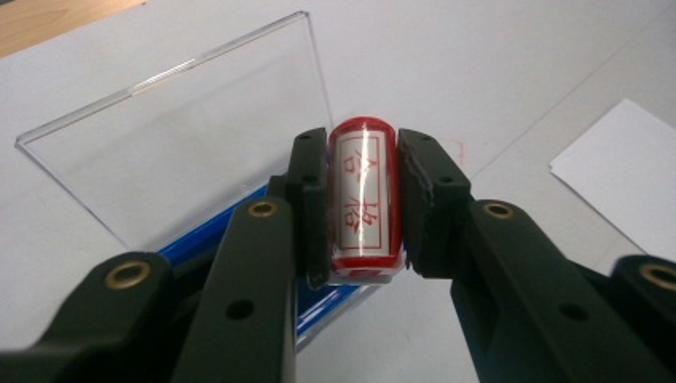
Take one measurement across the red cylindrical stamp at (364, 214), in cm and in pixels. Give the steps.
Real size: about 4.9 cm
Edge pixels: (361, 117), (367, 278)
Size in pixels = sqrt((367 - 361)^2 + (278 - 117)^2) = 161 px
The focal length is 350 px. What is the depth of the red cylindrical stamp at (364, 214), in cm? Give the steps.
Distance = focal length * real size / size in pixels = 350 * 4.9 / 161 = 10.7 cm
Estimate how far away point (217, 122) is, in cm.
25.2
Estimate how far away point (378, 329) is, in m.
0.195
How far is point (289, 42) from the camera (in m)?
0.290
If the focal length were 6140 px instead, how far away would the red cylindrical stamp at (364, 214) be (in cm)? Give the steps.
Distance = focal length * real size / size in pixels = 6140 * 4.9 / 161 = 186.9 cm
